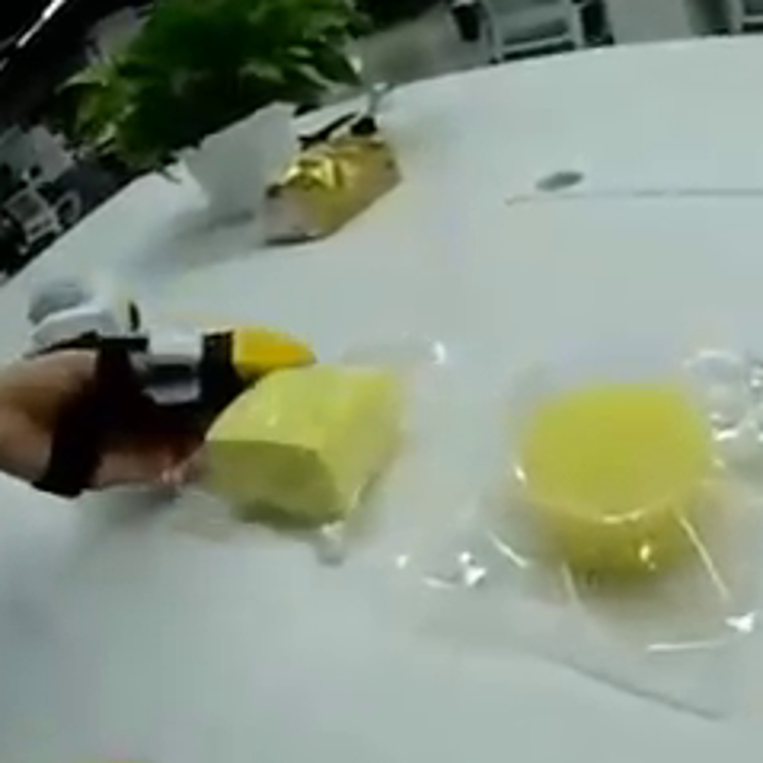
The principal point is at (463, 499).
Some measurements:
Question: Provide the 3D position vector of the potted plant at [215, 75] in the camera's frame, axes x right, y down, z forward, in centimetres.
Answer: (-28.6, -47.1, 64.1)

